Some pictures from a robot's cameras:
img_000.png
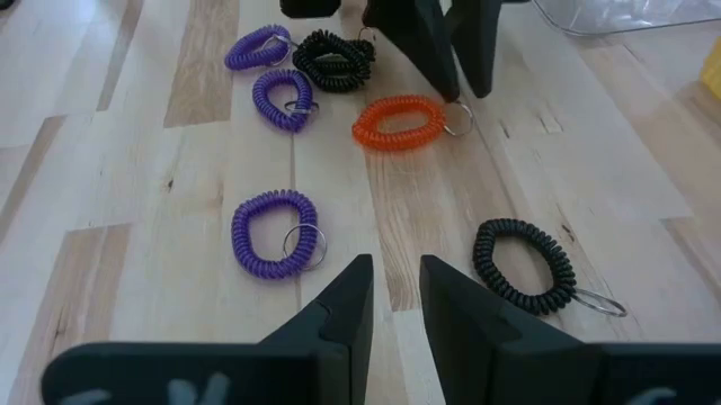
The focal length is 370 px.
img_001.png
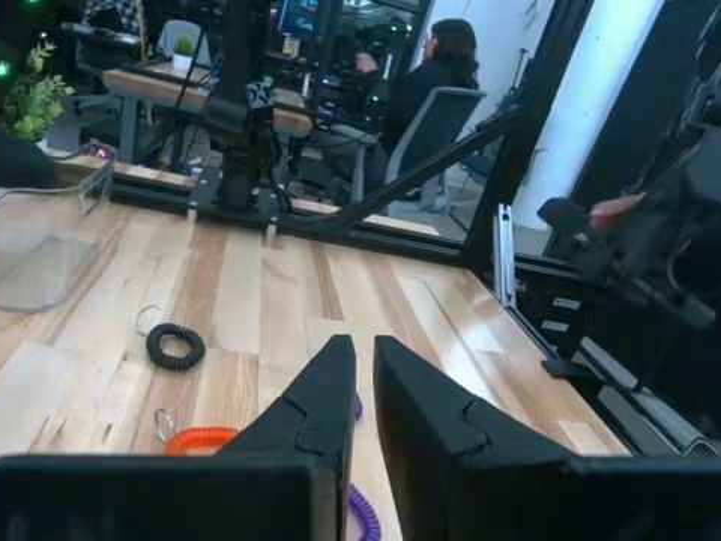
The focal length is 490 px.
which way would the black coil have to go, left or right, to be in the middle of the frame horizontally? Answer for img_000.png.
Left.

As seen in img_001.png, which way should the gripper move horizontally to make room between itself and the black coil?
Right.

